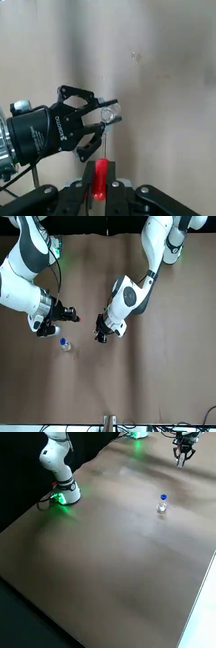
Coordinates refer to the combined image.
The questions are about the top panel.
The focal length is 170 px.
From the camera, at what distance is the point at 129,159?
57.2 cm

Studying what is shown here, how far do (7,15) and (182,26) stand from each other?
716mm

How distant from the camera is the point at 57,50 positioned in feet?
2.078

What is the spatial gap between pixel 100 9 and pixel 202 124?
0.427m

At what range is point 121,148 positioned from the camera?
578 millimetres

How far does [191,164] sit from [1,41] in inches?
35.93

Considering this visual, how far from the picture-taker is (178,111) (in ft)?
1.481

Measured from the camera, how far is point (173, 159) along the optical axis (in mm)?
490

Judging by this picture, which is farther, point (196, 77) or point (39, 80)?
point (39, 80)

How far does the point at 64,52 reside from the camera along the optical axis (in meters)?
0.617

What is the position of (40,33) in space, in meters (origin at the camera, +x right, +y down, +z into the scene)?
(-0.255, -0.279, 0.660)

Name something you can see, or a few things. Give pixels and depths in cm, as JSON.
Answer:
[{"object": "red-topped dropper", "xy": [100, 182], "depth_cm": 13.3}]

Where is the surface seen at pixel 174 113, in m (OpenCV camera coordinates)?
(0.178, 0.014, 0.458)

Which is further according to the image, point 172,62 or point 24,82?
point 24,82

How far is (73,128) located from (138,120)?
27.4 cm

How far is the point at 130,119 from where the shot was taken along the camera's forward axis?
0.535 m

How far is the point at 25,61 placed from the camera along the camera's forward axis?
2.448 ft

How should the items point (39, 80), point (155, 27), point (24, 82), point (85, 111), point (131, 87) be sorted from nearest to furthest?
point (85, 111) < point (155, 27) < point (131, 87) < point (39, 80) < point (24, 82)
